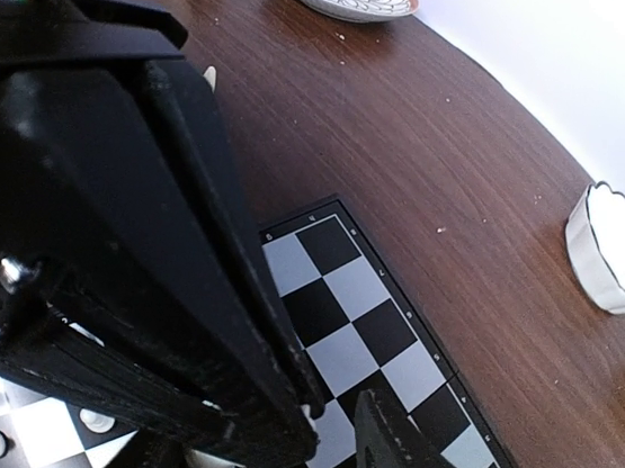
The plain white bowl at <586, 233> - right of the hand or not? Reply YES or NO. YES
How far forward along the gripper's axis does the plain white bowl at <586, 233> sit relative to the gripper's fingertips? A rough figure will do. 0.17m
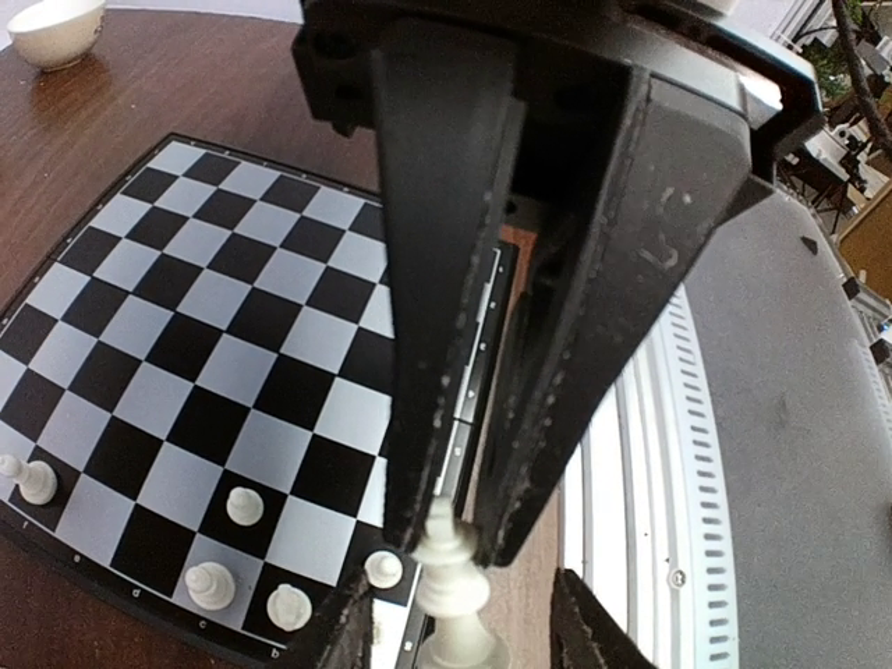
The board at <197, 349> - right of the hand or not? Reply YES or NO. NO
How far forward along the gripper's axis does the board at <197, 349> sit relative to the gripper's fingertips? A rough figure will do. 0.13m
